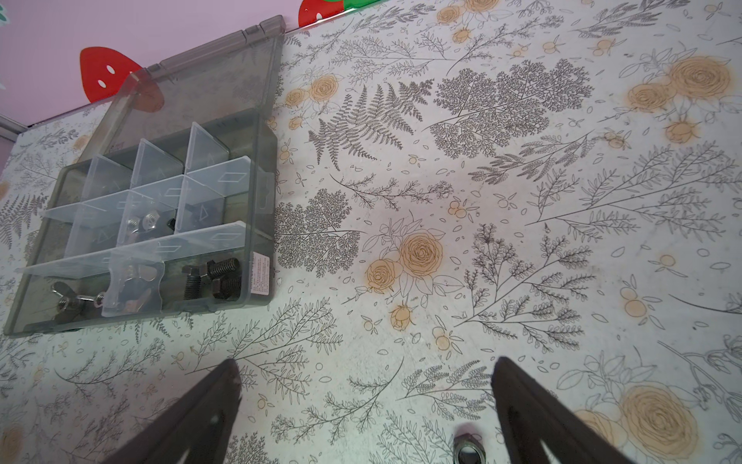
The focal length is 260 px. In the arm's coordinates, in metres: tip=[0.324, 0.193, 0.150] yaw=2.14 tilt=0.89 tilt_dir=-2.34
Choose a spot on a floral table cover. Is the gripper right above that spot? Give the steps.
Floral table cover: pixel (508, 195)
Where the gripper would land: (408, 354)
Gap right in the image: about 0.098 m
Gap up in the image: about 0.122 m
Image right, in the arm's axes = (cos(yaw), sin(yaw)) = (cos(2.14), sin(2.14)) = (-0.539, 0.842)
Image up, in the arm's axes = (-sin(yaw), cos(yaw)) = (-0.842, -0.539)
Move = gap right * image right + gap up * image up = 0.098 * (-0.539, 0.842) + 0.122 * (-0.842, -0.539) = (-0.156, 0.017) m
New position = tip + move = (0.324, 0.193) + (-0.156, 0.017) = (0.168, 0.210) m
Distance to move = sqrt((-0.156)^2 + 0.017^2) = 0.157 m
Lined up (within 0.02 m)? 0.157 >= 0.02, so no
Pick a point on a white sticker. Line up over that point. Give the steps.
White sticker: pixel (261, 261)
Where the gripper would land: (408, 354)
Gap right in the image: about -0.131 m
Gap up in the image: about 0.075 m
Image right, in the arm's axes = (cos(yaw), sin(yaw)) = (cos(2.14), sin(2.14)) = (-0.539, 0.842)
Image up, in the arm's axes = (-sin(yaw), cos(yaw)) = (-0.842, -0.539)
Move = gap right * image right + gap up * image up = -0.131 * (-0.539, 0.842) + 0.075 * (-0.842, -0.539) = (0.007, -0.151) m
New position = tip + move = (0.324, 0.193) + (0.007, -0.151) = (0.331, 0.042) m
Distance to move = sqrt(0.007^2 + (-0.151)^2) = 0.151 m
Lined up already (within 0.02 m)? 0.151 >= 0.02, so no
